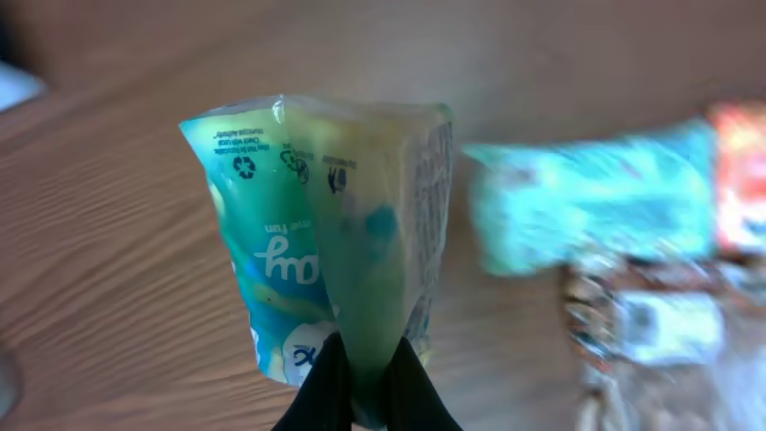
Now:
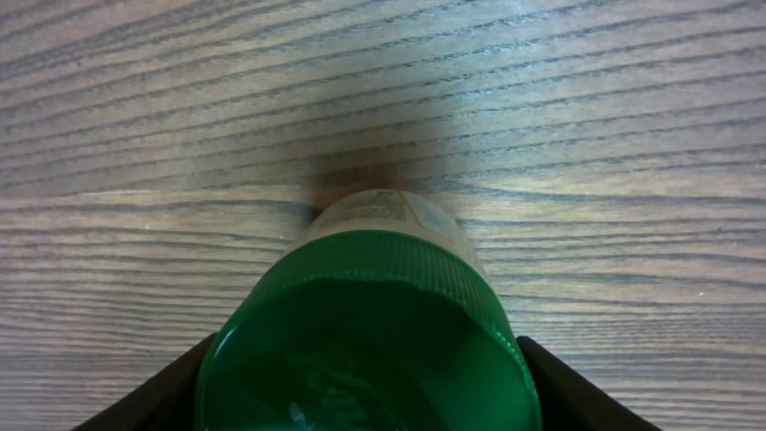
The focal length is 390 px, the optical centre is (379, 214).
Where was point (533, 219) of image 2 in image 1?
[203, 395]
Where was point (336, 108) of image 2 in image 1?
[102, 367]
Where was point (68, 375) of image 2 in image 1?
out of view
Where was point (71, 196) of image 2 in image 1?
out of view
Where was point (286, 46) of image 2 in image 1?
[73, 346]
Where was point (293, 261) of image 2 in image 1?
on the gripper
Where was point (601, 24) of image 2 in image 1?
[191, 307]
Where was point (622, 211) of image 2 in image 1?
[239, 382]
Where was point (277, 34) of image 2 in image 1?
[67, 343]
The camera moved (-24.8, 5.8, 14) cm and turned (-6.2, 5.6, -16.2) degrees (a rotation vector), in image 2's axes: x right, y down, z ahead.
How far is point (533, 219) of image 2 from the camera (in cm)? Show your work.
In image 1: (203, 395)
Lens distortion: small
Without the rotation = (203, 395) rotated by (6.2, -5.6, 16.2) degrees = (123, 293)
Parallax in x = 123 - 533 = -410 px
Pixels from centre = 123 - 379 = -256 px
Depth = (focal length · move right - pixels from centre · move ahead) / parallax = (390 · (-24.8) - (-256) · 14) / (-410) = (-9672 - (-3584)) / (-410) = -6088 / (-410) = 14.8 cm
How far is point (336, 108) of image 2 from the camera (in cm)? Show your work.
In image 1: (102, 367)
Lens distortion: small
Without the rotation = (102, 367) rotated by (6.2, -5.6, 16.2) degrees = (20, 239)
Parallax in x = 20 - 336 = -316 px
Pixels from centre = 20 - 379 = -359 px
Depth = (focal length · move right - pixels from centre · move ahead) / parallax = (390 · (-24.8) - (-359) · 14) / (-316) = (-9672 - (-5026)) / (-316) = -4646 / (-316) = 14.7 cm
